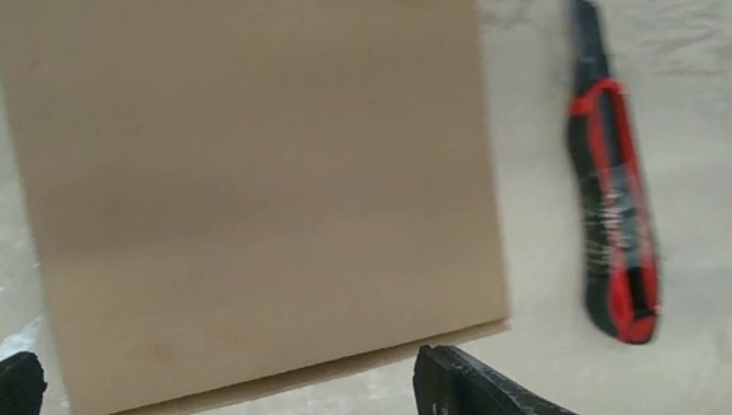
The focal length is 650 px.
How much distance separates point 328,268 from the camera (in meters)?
0.251

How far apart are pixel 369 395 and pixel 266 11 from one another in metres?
0.195

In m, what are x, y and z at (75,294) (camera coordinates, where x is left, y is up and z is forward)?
(0.102, -0.030, 0.216)

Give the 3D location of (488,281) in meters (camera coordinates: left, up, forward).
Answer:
(-0.049, -0.031, 0.278)

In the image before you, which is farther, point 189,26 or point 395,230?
point 395,230

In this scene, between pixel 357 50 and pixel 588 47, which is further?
pixel 588 47

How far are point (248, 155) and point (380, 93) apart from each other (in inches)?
2.23

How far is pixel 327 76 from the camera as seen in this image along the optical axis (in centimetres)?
24.6

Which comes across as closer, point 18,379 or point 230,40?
point 18,379

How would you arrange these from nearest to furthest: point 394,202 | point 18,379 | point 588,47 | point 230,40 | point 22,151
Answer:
point 18,379, point 22,151, point 230,40, point 394,202, point 588,47

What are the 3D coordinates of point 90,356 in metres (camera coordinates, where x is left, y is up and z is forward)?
(0.098, -0.053, 0.219)

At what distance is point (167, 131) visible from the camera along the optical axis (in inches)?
8.86

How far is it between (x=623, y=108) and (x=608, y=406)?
0.167m

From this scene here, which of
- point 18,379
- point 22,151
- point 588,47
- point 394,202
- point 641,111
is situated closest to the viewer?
point 18,379

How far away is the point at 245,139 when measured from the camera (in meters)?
0.236

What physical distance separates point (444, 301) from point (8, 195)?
18.9 cm

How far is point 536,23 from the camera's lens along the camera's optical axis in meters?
0.355

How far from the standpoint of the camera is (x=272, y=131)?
23.9 cm

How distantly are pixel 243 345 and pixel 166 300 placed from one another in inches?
1.35

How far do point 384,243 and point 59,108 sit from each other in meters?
0.130

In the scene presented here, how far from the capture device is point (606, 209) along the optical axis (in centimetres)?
35.8

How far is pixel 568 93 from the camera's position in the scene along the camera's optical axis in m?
0.364

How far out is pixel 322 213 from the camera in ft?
0.816
